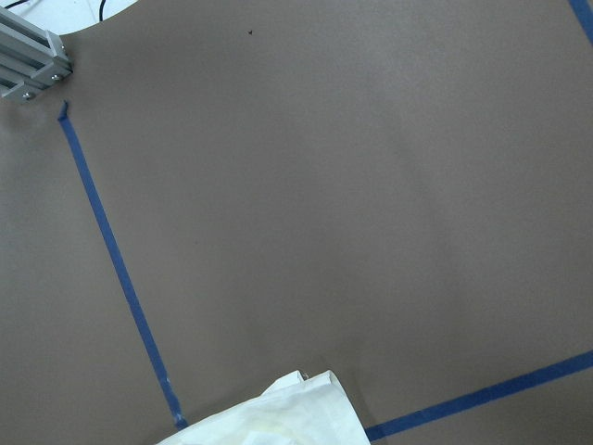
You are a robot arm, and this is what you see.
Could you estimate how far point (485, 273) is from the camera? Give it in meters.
It's 0.300 m away.
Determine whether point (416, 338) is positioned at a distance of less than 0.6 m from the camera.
yep
